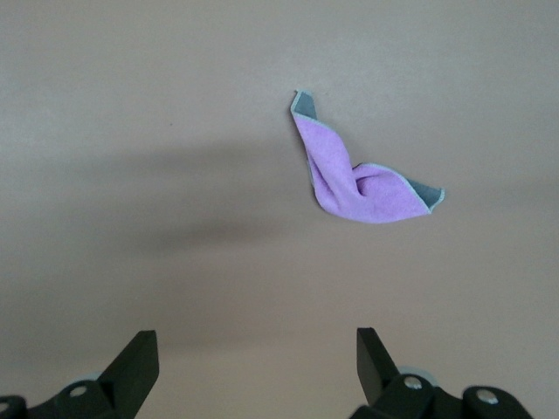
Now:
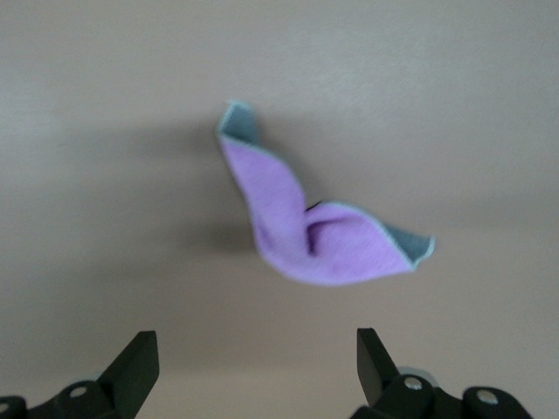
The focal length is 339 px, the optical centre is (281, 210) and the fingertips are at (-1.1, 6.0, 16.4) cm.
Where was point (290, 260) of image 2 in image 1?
[346, 199]
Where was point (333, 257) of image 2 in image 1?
[373, 201]
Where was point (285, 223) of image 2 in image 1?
[342, 173]
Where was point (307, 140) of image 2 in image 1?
[352, 117]
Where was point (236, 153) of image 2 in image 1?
[305, 125]
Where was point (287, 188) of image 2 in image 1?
[341, 150]
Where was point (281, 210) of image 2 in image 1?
[339, 165]
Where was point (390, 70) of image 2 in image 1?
[410, 66]
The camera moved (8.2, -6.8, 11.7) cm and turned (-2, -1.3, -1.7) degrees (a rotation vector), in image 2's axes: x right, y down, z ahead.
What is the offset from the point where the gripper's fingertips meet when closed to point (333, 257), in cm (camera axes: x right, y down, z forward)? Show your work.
Same point in image 1: (373, 201)
Lens distortion: small
Without the rotation = (373, 201) rotated by (2, 1.3, 1.7) degrees = (382, 192)
Shift in y = 192 - 257 = -65 px
Pixels from centre = 192 - 210 = -18 px
Depth = (focal length · move down - pixels from centre · move ahead) / shift = (339 · (-6.8) - (-18) · 11.7) / (-65) = (-2305.2 - (-210.6)) / (-65) = -2094.6 / (-65) = 32.2 cm
Right of the camera = (x - centre x) · depth / focal length = (333 - 281) · 32.2 / 339 = 4.9 cm
Down from the camera = (y - centre y) · depth / focal length = (257 - 210) · 32.2 / 339 = 4.5 cm
From the fingertips = (right, down, depth) - fingertips = (4.9, 4.5, 32.2) - (-1.1, 6.0, 16.4) = (6.0, -1.5, 15.8) cm
Between the fingers? no
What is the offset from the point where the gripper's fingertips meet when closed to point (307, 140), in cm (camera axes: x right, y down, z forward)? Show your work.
Same point in image 1: (352, 117)
Lens distortion: small
Without the rotation = (352, 117) rotated by (2, 1.3, 1.7) degrees = (364, 106)
Shift in x = 364 - 307 = 57 px
Pixels from centre = 364 - 281 = 83 px
Depth = (focal length · move right - pixels from centre · move ahead) / shift = (339 · 8.2 - 83 · 11.7) / 57 = (2779.8 - 971.1) / 57 = 1808.7 / 57 = 31.7 cm
Right of the camera = (x - centre x) · depth / focal length = (307 - 281) · 31.7 / 339 = 2.4 cm
Down from the camera = (y - centre y) · depth / focal length = (140 - 210) · 31.7 / 339 = -6.5 cm
From the fingertips = (right, down, depth) - fingertips = (2.4, -6.5, 31.7) - (-1.1, 6.0, 16.4) = (3.5, -12.5, 15.3) cm
Between the fingers? no
